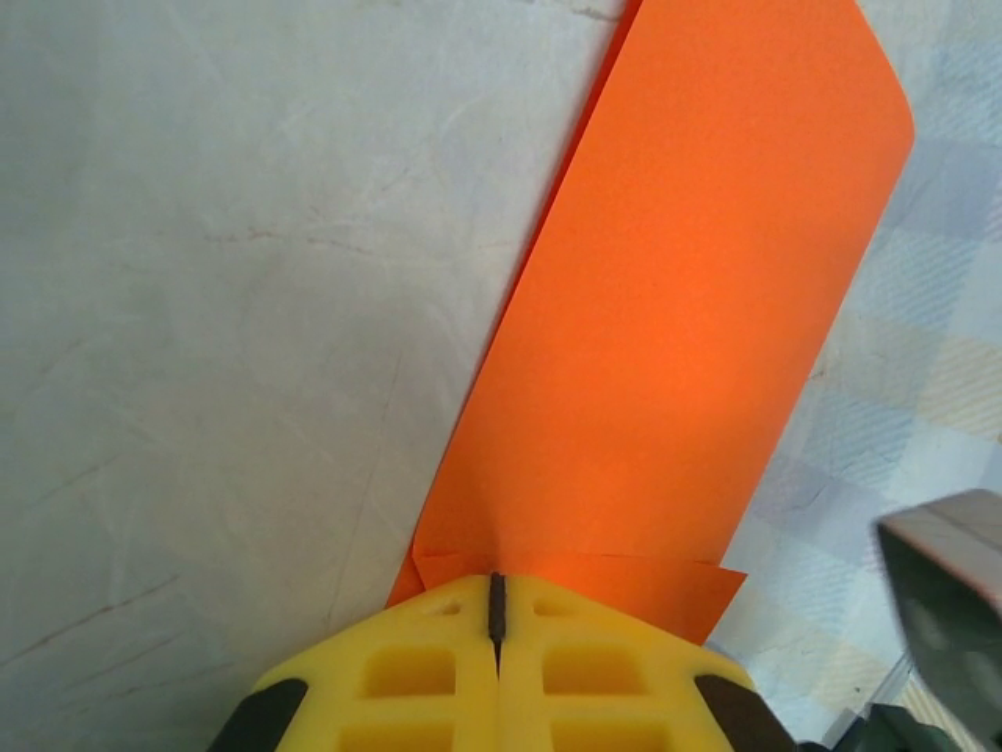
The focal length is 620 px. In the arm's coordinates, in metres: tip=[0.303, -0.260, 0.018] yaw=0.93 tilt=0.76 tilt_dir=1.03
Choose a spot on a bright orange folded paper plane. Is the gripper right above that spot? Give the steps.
Bright orange folded paper plane: pixel (689, 312)
Spot straight below the gripper: (486, 602)
Gap right in the picture ≈ 0.045 m
Gap up in the picture ≈ 0.038 m
Picture right, in the arm's axes = (cos(yaw), sin(yaw)) = (cos(0.93), sin(0.93)) = (0.598, 0.802)
Picture up, in the arm's axes = (-sin(yaw), cos(yaw)) = (-0.802, 0.598)
Move = gap right × picture right + gap up × picture up = 0.045 × (0.598, 0.802) + 0.038 × (-0.802, 0.598) = (-0.004, 0.059) m
Goal = tip + move = (0.303, -0.260) + (-0.004, 0.059) = (0.299, -0.201) m
Length of the move = √((-0.004)² + 0.059²) = 0.059 m
Lined up (within 0.02 m)? 0.059 ≥ 0.02, so no
